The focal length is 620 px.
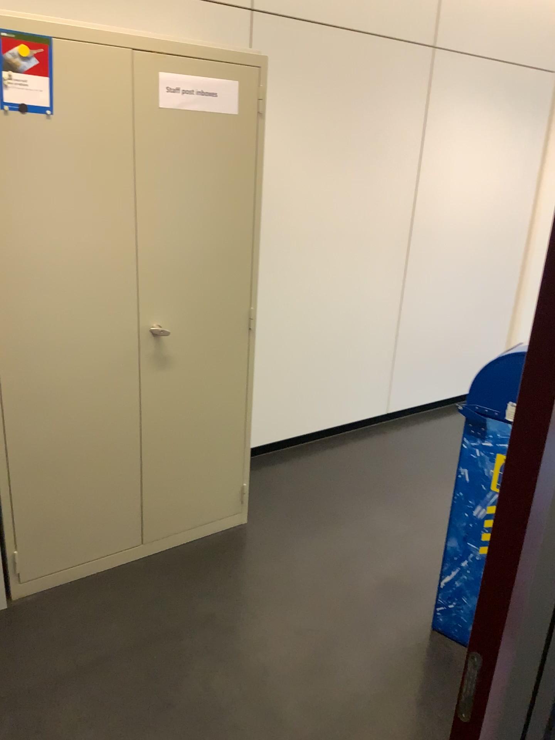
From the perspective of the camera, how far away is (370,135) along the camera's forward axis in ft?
10.3

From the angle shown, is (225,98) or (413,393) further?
(413,393)

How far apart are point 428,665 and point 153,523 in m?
1.14

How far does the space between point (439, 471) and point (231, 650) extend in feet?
5.60

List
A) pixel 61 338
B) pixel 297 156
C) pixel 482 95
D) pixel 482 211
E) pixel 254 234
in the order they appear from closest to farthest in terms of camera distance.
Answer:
pixel 61 338 < pixel 254 234 < pixel 297 156 < pixel 482 95 < pixel 482 211

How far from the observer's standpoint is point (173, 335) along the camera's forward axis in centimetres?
226

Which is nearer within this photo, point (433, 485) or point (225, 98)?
point (225, 98)

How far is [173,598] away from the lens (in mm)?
2270

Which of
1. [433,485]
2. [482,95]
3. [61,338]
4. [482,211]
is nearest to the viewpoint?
[61,338]

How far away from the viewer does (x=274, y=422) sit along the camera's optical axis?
3.33 meters

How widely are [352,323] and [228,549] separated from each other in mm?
1480

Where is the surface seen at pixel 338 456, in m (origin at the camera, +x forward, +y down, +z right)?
(3.42, 0.53, 0.34)

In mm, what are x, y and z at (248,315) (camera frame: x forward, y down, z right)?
(2428, -184, -109)

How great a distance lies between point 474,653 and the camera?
1033 millimetres

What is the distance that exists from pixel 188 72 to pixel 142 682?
1935mm

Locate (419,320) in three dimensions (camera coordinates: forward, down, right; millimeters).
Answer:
(3771, -251, 873)

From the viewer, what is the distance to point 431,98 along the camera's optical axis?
10.7ft

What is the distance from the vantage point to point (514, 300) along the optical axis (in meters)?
4.24

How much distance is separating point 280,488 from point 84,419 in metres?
1.21

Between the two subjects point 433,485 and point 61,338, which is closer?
point 61,338

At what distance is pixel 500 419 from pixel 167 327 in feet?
3.86

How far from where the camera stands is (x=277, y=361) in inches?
127

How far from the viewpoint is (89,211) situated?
196 centimetres
